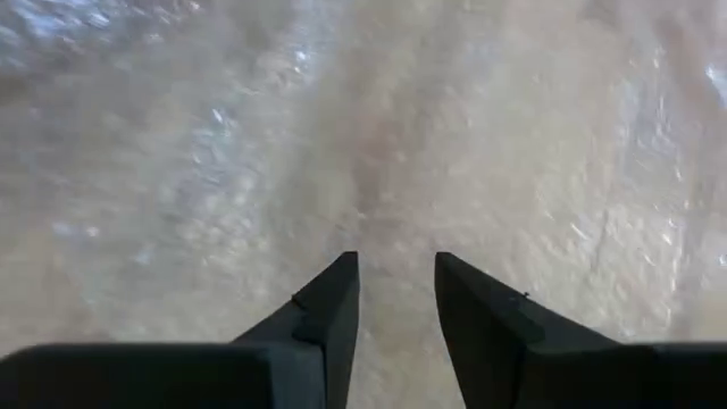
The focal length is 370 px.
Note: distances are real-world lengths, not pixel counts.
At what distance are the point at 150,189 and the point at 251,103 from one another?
0.065 metres

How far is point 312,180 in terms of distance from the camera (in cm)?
18.6

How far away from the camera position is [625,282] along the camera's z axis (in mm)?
194

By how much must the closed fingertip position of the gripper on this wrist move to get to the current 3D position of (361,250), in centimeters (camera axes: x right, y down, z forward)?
(-1.2, 0.2, 7.1)

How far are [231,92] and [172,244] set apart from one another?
8.3 cm

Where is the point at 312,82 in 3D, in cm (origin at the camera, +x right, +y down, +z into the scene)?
(-2.9, -6.8, 19.8)

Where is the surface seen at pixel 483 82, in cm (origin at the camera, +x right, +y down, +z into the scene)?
(6.7, -7.2, 21.1)

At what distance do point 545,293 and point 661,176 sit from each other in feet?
0.340

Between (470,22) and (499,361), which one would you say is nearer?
(499,361)

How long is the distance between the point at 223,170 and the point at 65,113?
0.082 meters

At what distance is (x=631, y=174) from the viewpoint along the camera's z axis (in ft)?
0.686

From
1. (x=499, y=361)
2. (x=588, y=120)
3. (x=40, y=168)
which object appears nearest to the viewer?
(x=499, y=361)

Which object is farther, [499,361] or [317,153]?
[317,153]

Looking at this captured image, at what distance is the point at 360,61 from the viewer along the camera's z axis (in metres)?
0.204

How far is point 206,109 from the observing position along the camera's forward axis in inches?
7.39

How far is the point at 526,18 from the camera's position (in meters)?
0.225

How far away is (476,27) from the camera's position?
219 millimetres

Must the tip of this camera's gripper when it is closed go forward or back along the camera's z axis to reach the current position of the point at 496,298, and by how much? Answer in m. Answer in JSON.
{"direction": "back", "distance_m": 0.035}

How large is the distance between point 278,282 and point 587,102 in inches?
7.98

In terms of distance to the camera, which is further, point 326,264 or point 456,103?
point 456,103

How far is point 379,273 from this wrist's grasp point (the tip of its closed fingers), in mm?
71

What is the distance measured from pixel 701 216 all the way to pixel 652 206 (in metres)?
0.030

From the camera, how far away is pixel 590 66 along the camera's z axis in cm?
22.3

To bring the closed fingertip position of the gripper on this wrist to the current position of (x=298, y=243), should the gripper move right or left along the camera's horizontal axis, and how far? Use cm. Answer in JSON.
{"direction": "left", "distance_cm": 4.3}

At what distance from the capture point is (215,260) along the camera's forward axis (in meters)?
0.172

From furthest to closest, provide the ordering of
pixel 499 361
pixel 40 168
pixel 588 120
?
pixel 588 120 > pixel 40 168 > pixel 499 361

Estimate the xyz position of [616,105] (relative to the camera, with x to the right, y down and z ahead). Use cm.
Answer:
(15.0, -6.2, 21.9)
